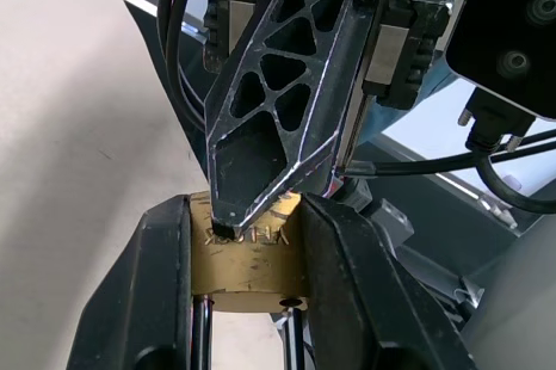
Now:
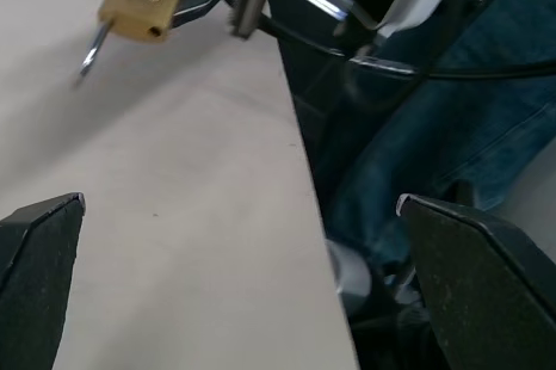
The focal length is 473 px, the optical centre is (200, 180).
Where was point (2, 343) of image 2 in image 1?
on the gripper
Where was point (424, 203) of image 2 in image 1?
on the gripper
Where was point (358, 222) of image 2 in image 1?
hidden
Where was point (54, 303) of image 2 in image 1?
on the gripper
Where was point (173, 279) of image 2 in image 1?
out of view
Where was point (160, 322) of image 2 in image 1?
out of view
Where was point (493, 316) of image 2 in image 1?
on the gripper
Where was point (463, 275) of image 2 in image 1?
on the gripper
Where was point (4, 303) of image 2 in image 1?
on the gripper
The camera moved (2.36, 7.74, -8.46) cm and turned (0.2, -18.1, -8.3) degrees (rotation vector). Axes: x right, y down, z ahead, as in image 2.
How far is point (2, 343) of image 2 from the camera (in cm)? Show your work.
In image 1: it moves with the camera, so can't triangulate
Depth ≈ 6.4 cm
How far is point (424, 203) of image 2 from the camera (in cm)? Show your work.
In image 1: it moves with the camera, so can't triangulate
Depth ≈ 9.6 cm
